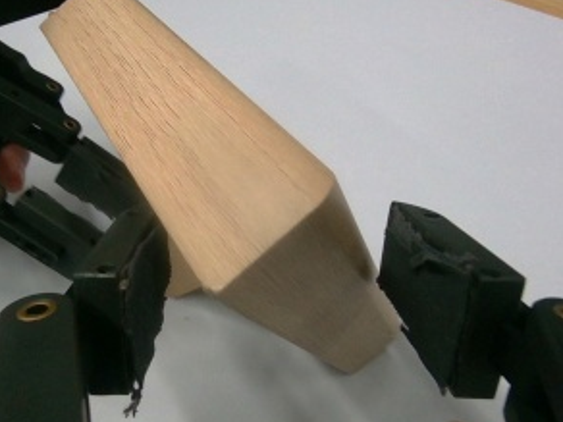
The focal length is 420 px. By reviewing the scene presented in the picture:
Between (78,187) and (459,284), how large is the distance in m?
0.15

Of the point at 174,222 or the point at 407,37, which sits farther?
the point at 407,37

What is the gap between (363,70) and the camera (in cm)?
30.6

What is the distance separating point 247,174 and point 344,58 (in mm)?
267

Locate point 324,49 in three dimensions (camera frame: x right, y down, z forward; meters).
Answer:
(0.032, -0.124, 0.328)

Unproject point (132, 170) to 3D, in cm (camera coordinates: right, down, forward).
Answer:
(-3.2, -0.9, 8.8)

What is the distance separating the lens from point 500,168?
0.24 metres

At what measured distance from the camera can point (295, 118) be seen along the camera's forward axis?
0.27 m

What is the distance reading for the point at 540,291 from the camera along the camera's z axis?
19.2 centimetres

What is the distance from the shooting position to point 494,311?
0.07 metres

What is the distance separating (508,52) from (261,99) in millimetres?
181

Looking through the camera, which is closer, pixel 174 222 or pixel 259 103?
pixel 174 222

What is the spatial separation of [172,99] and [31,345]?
60 mm

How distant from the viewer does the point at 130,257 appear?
2.78 inches

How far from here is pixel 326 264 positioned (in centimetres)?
8.8

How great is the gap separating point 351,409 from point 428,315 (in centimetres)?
9.3

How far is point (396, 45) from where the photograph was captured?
0.33 meters

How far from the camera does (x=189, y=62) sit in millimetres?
98

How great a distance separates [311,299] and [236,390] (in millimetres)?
89

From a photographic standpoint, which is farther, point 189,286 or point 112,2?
point 189,286

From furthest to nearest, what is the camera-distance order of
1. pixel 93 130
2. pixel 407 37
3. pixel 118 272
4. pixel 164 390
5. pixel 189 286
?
pixel 407 37, pixel 93 130, pixel 189 286, pixel 164 390, pixel 118 272

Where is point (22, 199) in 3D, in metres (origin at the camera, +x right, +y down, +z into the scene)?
(-0.085, -0.004, 0.128)

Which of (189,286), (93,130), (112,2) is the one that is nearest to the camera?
(112,2)
